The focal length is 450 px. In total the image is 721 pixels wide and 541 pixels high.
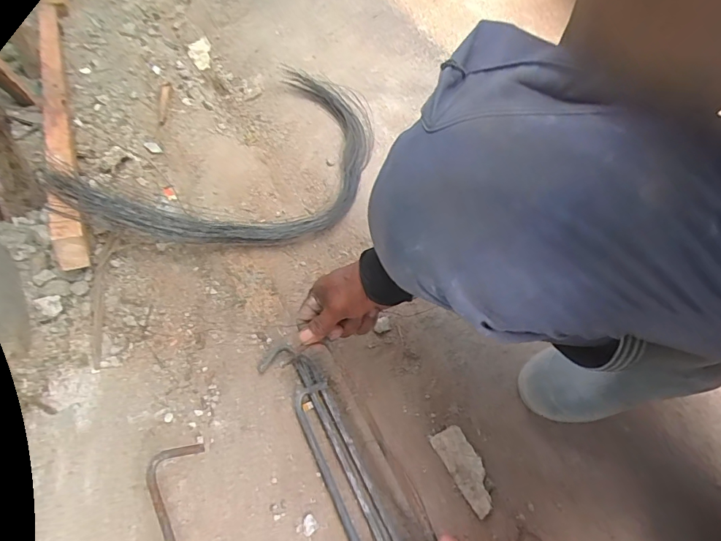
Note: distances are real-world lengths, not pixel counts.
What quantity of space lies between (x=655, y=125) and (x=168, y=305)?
1.946ft

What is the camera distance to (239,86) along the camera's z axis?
992mm

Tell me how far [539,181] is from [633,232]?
0.191 ft

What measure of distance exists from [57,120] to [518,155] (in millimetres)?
800

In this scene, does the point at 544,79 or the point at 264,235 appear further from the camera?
the point at 264,235

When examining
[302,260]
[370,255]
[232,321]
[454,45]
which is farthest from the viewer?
[454,45]

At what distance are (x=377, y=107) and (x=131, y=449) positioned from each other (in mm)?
746

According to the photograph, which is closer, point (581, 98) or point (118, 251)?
point (581, 98)

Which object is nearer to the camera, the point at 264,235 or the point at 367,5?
the point at 264,235

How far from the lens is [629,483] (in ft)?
1.69

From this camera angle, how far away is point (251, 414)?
1.790 ft

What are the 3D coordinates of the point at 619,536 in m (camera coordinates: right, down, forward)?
(0.279, 0.286, 0.482)

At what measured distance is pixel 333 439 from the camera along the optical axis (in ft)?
1.71

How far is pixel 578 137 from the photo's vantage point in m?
0.23

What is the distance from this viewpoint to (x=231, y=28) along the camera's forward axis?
1.10m

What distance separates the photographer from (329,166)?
820 mm

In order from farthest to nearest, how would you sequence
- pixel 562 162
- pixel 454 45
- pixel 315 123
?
pixel 454 45 → pixel 315 123 → pixel 562 162

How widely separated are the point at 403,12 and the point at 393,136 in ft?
1.53

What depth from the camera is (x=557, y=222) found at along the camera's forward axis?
222mm

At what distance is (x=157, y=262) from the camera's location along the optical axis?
67.2 centimetres

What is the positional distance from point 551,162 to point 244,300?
51.4 centimetres

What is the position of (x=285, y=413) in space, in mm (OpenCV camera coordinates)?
(-93, 176, 551)

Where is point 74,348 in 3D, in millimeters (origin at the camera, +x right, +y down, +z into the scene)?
(-366, 100, 573)
